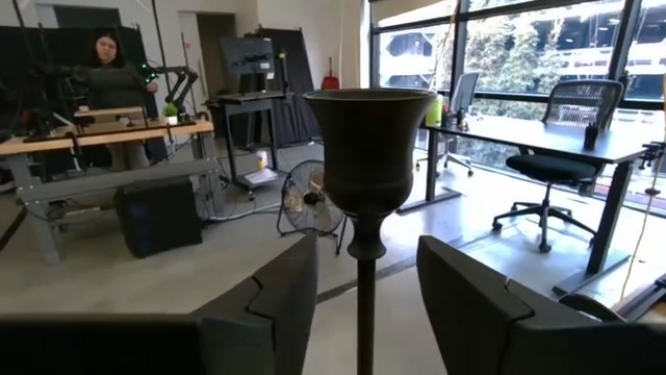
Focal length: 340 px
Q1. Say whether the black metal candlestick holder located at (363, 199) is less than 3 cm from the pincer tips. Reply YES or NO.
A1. YES

